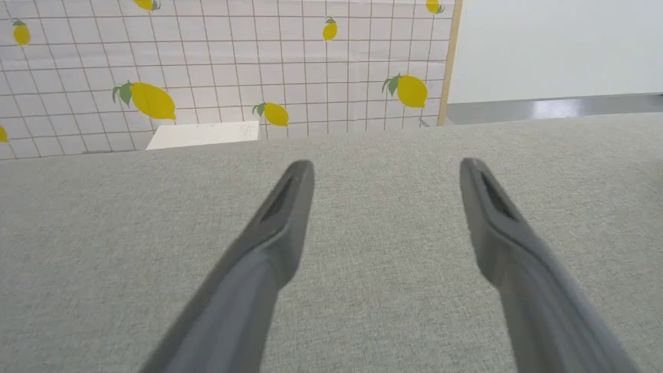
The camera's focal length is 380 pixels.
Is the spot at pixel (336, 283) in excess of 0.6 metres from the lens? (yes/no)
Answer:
no
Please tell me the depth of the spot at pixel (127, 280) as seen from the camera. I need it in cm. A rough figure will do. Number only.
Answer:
25
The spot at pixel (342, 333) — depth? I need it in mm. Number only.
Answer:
212
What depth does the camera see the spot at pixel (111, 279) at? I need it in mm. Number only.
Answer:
251
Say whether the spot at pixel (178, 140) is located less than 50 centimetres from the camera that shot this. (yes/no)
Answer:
no
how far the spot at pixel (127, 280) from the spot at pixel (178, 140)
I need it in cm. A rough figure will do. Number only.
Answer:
64
